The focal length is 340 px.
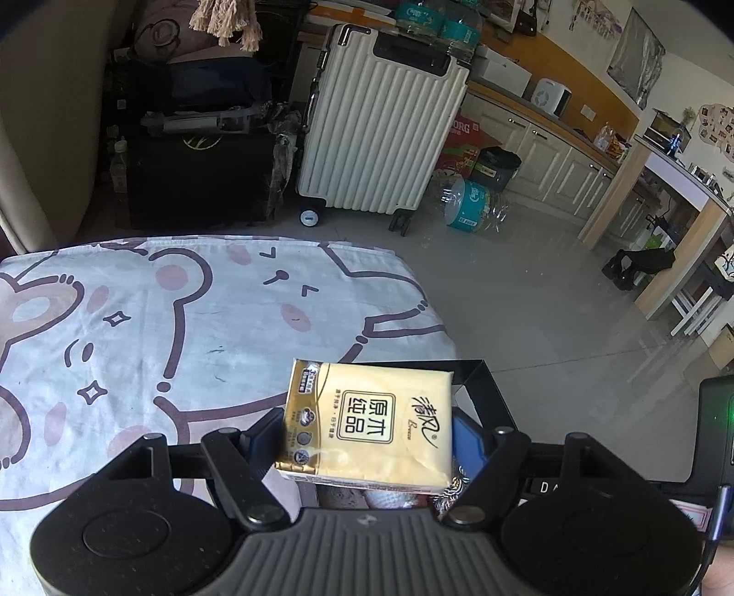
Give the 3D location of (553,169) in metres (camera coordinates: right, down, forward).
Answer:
(0.991, -0.875, 1.454)

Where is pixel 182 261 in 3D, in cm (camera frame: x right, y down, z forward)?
(-24.5, -9.9, 40.6)

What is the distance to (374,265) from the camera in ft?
1.689

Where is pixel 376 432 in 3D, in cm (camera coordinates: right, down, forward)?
(0.4, 3.6, 12.5)

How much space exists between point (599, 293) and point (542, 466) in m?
1.486

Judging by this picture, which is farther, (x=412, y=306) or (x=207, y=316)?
(x=412, y=306)

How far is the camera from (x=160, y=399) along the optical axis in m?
0.282

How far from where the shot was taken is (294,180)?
0.832 m

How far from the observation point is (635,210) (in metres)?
1.795

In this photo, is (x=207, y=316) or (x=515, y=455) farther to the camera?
(x=207, y=316)

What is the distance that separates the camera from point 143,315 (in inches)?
13.25

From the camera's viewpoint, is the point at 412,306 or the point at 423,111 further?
the point at 423,111

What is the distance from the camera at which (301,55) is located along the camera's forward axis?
0.850 metres

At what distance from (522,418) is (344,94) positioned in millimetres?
797

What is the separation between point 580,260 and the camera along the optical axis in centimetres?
137.9

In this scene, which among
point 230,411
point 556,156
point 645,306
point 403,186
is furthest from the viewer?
point 556,156

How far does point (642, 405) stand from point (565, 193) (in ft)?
4.367

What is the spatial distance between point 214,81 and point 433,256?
74.6cm

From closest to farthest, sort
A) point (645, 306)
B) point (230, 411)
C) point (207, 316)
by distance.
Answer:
1. point (230, 411)
2. point (207, 316)
3. point (645, 306)

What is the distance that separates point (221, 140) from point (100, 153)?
0.389 meters

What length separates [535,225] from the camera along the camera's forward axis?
4.720ft

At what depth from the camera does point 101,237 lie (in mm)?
591

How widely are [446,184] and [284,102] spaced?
0.654 m
